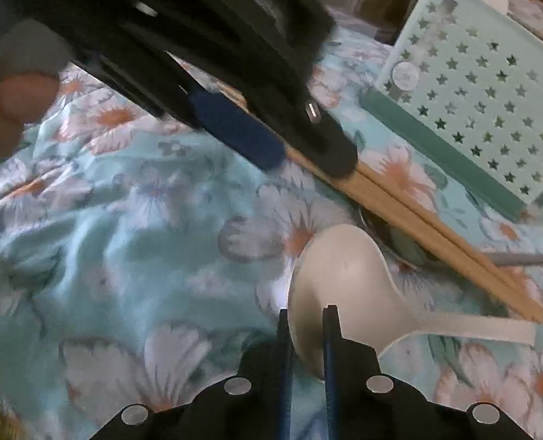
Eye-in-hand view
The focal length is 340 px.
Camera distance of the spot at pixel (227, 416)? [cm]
Around 6.5 cm.
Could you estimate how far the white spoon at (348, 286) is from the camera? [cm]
Roughly 12.8 cm.
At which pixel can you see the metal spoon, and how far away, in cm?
(539, 259), 19.8 cm
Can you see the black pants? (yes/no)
No.
